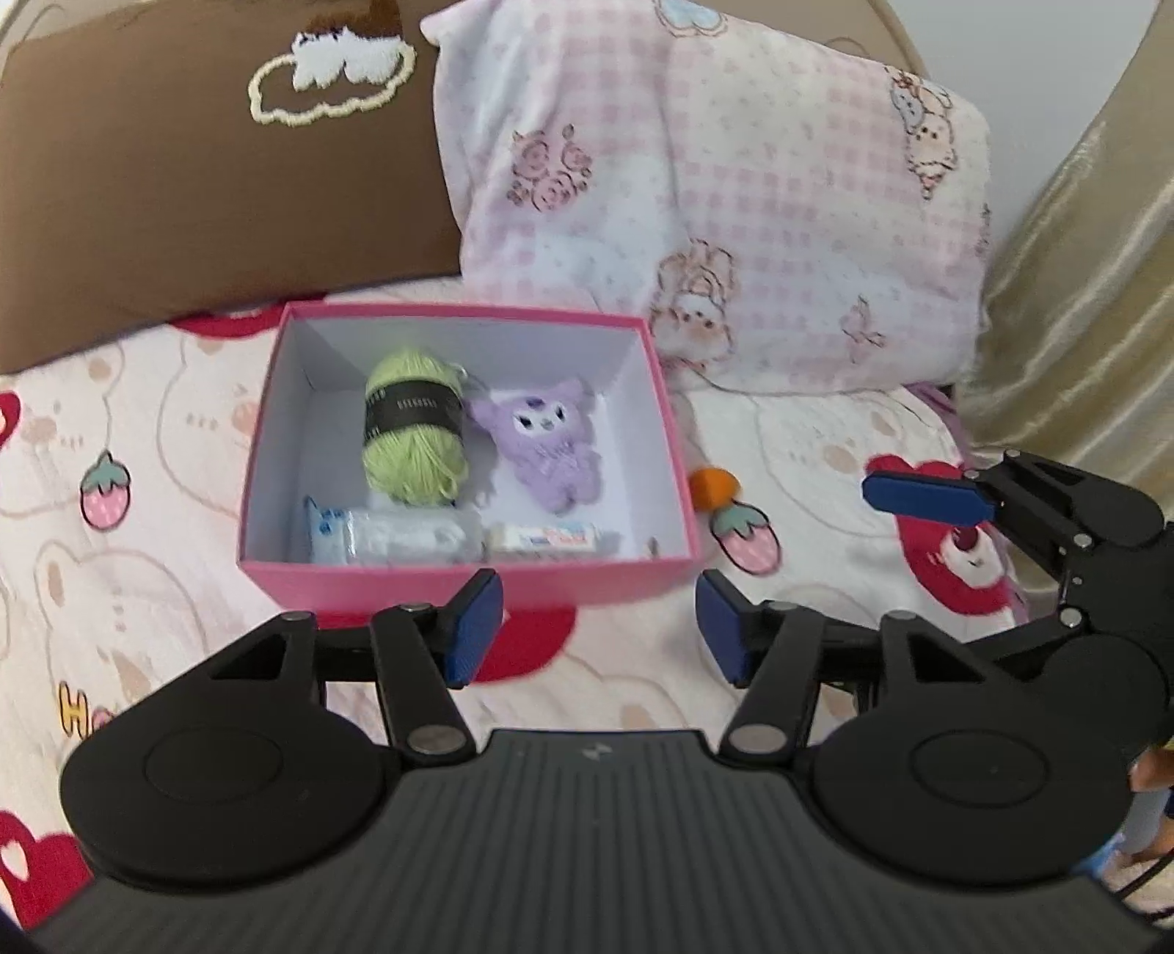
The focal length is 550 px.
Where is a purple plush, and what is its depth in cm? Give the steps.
Position in the image: (540, 432)
Edge pixels: (526, 395), (551, 512)
Size in pixels = √((551 − 526)² + (512 − 395)²) = 120 px
Real size ≈ 9.9 cm
Distance from the camera = focal length × real size / size in pixels = 550 × 9.9 / 120 = 45.4 cm
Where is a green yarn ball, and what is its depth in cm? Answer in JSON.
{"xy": [417, 465], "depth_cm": 37.6}
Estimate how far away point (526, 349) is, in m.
0.449
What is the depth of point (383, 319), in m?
0.390
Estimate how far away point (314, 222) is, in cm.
41.9
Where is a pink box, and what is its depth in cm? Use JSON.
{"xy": [307, 448], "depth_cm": 41.7}
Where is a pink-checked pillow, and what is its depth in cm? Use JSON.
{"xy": [776, 197], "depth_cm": 45.9}
